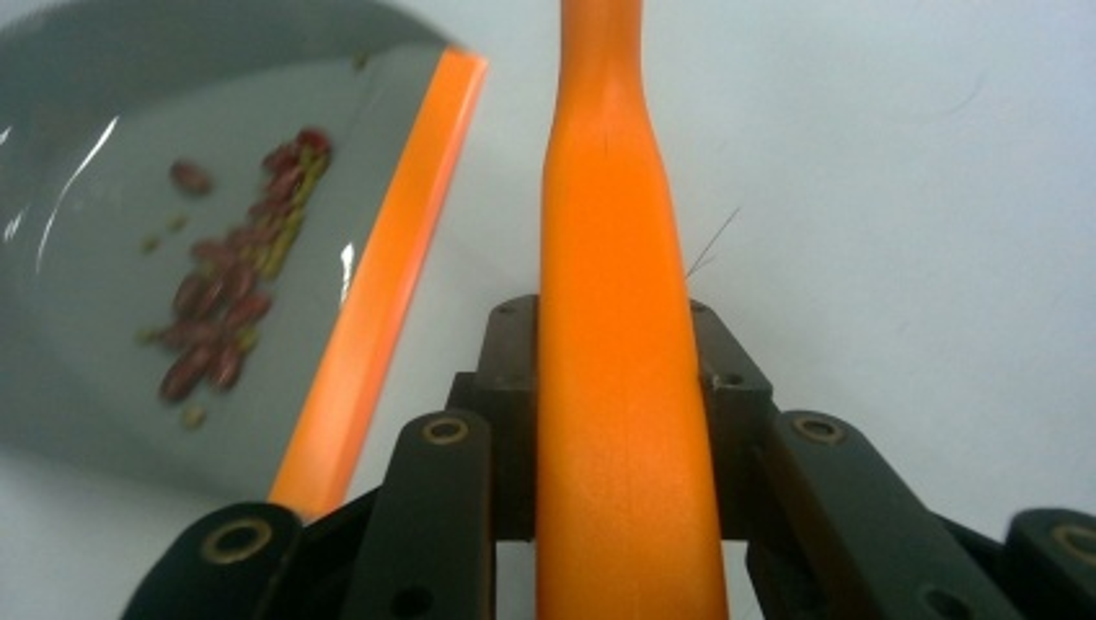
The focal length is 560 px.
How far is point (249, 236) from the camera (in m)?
0.187
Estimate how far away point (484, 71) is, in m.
0.219
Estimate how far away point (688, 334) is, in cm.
8.4
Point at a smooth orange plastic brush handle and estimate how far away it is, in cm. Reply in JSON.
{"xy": [629, 559], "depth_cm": 6.5}
